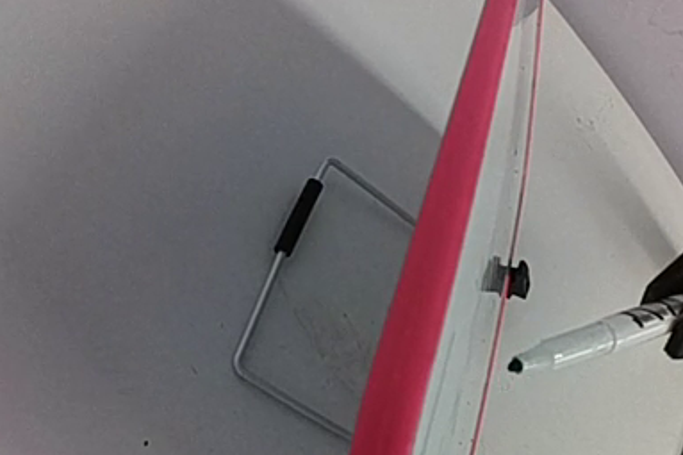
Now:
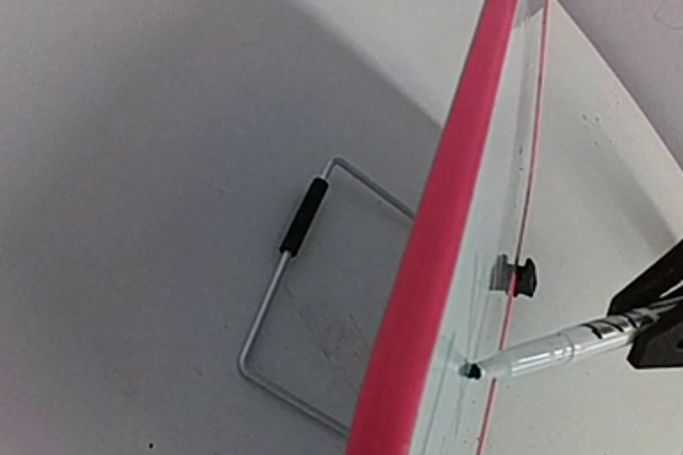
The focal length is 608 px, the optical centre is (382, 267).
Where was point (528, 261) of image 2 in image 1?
[521, 263]
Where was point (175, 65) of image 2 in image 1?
[172, 64]
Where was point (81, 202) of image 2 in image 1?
[77, 200]
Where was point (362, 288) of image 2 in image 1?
[357, 288]
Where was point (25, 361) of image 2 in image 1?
[21, 358]
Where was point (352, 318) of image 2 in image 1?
[346, 318]
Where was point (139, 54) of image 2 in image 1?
[136, 53]
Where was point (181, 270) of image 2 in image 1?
[176, 269]
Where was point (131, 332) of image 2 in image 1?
[126, 331]
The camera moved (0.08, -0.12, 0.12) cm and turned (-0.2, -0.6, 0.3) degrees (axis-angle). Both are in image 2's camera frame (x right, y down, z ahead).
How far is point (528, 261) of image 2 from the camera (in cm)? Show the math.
Same point in image 1: (521, 263)
Lens distortion: small
With the camera's turn undone = (521, 263) rotated by (0.2, 0.6, -0.3) degrees = (528, 260)
Disparity in y = 260 - 261 = -1 px, too small to triangulate
Estimated depth: about 45.6 cm
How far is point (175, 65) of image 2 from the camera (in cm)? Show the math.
Same point in image 1: (172, 64)
Lens distortion: too large to triangulate
Estimated depth: about 35.0 cm
